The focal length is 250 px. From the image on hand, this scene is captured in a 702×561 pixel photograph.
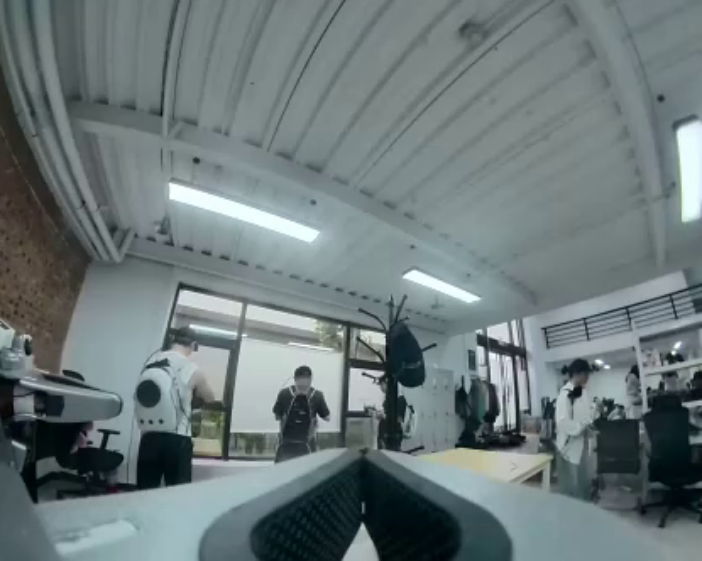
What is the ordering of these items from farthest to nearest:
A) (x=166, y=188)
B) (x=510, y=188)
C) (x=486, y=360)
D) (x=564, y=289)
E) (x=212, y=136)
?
(x=486, y=360) → (x=564, y=289) → (x=166, y=188) → (x=510, y=188) → (x=212, y=136)

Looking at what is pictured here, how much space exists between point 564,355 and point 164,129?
6571 mm

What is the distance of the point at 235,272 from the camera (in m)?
3.247

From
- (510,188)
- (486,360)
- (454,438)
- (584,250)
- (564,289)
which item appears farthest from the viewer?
(486,360)

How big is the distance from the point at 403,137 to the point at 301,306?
9.312ft

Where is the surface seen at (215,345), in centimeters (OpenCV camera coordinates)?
(-183.4, 82.7, 314.7)

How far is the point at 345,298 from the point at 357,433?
2226 mm

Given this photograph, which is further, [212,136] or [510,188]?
[510,188]

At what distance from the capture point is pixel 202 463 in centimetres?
238.0

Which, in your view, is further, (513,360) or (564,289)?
(513,360)

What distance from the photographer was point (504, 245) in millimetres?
2576

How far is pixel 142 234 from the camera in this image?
8.858ft

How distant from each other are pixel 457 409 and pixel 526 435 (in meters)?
2.230

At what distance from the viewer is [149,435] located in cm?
118.8

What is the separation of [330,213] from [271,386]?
8.167 feet

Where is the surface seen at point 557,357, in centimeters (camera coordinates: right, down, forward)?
(426.2, 144.5, 415.7)

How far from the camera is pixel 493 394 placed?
430.5cm

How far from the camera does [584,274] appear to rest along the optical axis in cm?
280.1

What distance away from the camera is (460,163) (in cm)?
177.3

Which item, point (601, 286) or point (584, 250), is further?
point (601, 286)

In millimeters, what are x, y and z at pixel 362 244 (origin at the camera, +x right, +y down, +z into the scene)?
(129, -403, 2828)

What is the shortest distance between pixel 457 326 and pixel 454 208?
3.089 metres

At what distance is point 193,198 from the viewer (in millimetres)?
1715
